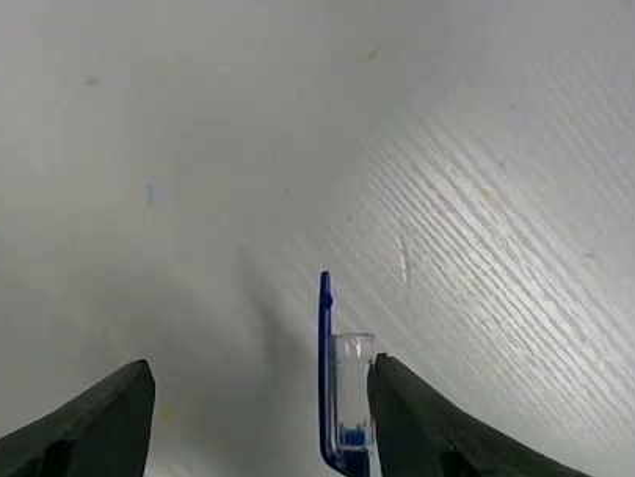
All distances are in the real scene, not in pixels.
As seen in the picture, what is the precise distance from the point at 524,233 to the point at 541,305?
22 mm

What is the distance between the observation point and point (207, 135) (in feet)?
0.587

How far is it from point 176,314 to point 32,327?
41 mm

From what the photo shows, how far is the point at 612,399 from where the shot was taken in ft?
0.618

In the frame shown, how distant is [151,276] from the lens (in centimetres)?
17.5

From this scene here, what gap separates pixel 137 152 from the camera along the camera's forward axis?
0.177 m

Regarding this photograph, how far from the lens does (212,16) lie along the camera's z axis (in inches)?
7.10

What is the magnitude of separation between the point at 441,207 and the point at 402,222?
1.2 cm

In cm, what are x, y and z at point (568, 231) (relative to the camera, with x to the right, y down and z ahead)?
(7.4, -0.2, 18.9)

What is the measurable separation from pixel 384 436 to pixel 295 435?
0.054 metres

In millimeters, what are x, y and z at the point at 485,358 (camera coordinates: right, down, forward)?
(50, 36, 185)

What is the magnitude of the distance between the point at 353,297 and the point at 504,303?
0.148ft

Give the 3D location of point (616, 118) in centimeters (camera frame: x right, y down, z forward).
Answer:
(8.9, -3.5, 19.2)

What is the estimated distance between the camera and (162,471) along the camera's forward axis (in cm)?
17.3

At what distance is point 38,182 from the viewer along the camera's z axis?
0.568ft

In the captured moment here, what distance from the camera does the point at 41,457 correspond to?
0.275ft

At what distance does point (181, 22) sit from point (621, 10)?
12.9 centimetres

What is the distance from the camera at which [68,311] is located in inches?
6.79
